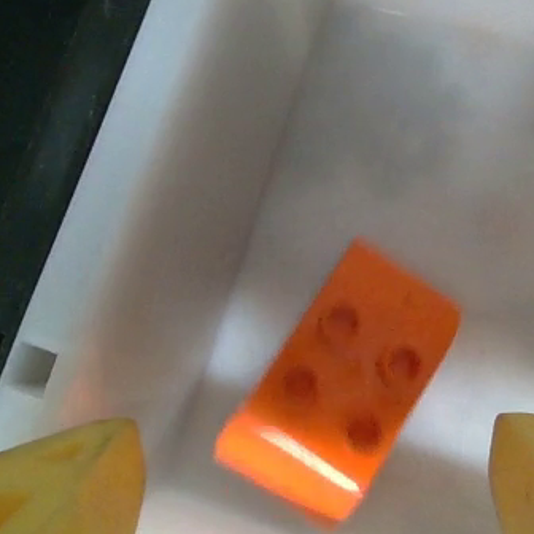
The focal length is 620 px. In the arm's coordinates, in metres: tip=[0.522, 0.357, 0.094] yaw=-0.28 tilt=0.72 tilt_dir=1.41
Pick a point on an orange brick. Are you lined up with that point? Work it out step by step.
Orange brick: at (313, 433)
Spot straight below the gripper: (335, 428)
Offset right in the picture: about -0.005 m
Offset up in the picture: about 0.000 m
Picture right, in the arm's axes = (cos(yaw), sin(yaw)) = (cos(-0.28), sin(-0.28)) = (0.961, -0.276)
Picture up, in the arm's axes = (-sin(yaw), cos(yaw)) = (0.276, 0.961)
Move = offset right * picture right + offset up * picture up = -0.005 * (0.961, -0.276) + 0.000 * (0.276, 0.961) = (-0.005, 0.001) m
Goal = tip + move = (0.522, 0.357) + (-0.005, 0.001) = (0.517, 0.358) m
Distance to move = sqrt((-0.005)^2 + 0.001^2) = 0.005 m
Lined up (within 0.02 m)? 0.005 < 0.02, so yes
